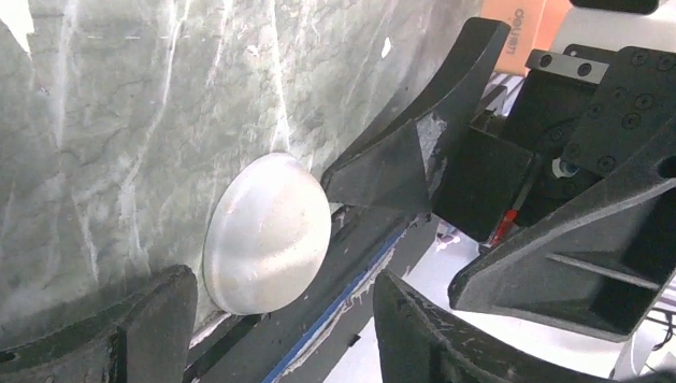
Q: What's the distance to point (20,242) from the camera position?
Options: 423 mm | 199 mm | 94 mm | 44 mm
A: 94 mm
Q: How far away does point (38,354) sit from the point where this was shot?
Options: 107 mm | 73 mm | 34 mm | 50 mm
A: 73 mm
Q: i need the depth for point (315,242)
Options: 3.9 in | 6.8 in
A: 6.8 in
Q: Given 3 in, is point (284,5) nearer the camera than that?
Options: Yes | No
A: No
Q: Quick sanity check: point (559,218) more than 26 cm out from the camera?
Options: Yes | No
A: No
